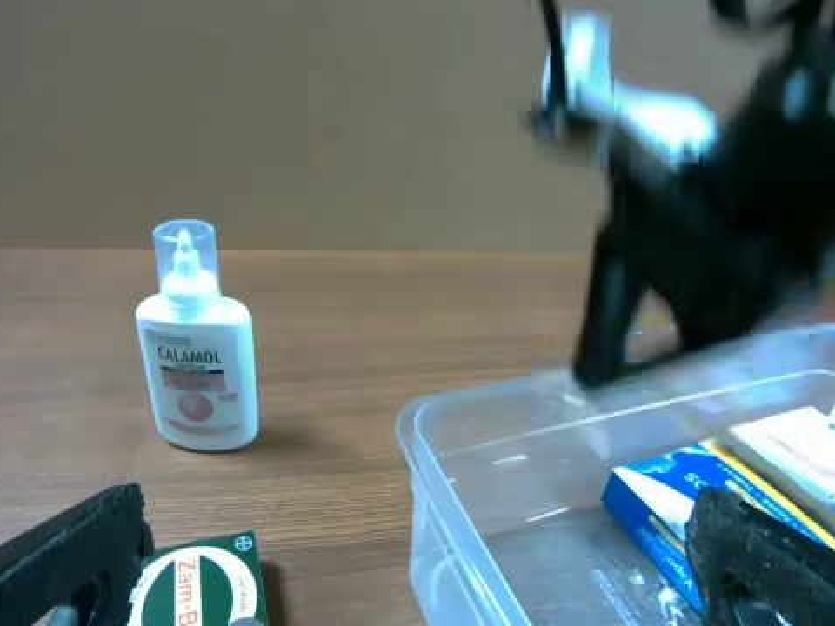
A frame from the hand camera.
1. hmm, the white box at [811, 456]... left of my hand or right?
Right.
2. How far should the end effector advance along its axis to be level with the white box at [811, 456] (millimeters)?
184 millimeters.
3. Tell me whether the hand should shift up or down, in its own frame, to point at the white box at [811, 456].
Down.
